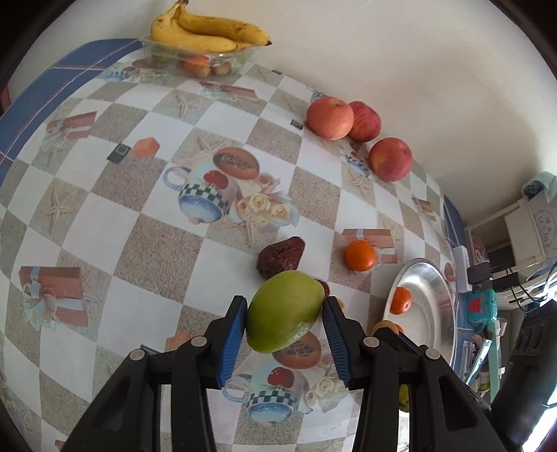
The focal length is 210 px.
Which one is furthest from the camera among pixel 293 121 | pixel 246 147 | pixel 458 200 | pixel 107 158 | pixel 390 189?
pixel 458 200

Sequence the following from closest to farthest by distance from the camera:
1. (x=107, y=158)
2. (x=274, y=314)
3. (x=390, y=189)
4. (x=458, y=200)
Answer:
1. (x=274, y=314)
2. (x=107, y=158)
3. (x=390, y=189)
4. (x=458, y=200)

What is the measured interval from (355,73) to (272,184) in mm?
314

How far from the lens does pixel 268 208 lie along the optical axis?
21.5cm

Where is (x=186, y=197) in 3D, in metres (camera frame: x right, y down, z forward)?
(-0.089, -0.044, 0.181)

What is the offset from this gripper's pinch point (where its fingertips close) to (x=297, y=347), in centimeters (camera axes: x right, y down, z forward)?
(1.5, 6.0, 5.1)

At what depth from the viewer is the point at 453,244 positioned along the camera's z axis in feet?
1.371

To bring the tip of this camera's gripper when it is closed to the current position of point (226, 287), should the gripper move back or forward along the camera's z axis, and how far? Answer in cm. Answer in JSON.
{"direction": "forward", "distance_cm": 4.2}

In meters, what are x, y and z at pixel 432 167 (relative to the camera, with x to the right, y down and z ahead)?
(0.395, -0.205, 0.433)

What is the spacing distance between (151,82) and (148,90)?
0.026 metres

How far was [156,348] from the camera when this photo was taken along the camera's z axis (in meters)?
0.132

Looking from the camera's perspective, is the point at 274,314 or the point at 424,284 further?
the point at 424,284

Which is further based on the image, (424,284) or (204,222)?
(424,284)

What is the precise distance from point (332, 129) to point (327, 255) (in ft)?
0.593

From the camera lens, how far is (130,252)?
0.475ft

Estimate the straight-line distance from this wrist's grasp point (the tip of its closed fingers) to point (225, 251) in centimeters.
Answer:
7.8

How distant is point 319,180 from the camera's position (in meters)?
0.252

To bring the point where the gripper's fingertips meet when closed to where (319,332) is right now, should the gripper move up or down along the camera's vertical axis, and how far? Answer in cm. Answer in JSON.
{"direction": "down", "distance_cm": 5.2}

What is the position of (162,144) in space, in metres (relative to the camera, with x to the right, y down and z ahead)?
(-0.127, -0.107, 0.182)

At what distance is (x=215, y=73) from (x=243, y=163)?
203 mm

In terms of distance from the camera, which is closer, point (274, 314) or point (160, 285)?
point (274, 314)

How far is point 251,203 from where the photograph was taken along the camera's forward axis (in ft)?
0.684

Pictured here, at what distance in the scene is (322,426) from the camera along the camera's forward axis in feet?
0.527

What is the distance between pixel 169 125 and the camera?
7.52 inches

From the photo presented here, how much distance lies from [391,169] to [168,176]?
31.3 centimetres

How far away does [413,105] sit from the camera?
1.032 feet

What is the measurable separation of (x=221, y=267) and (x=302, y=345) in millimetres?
103
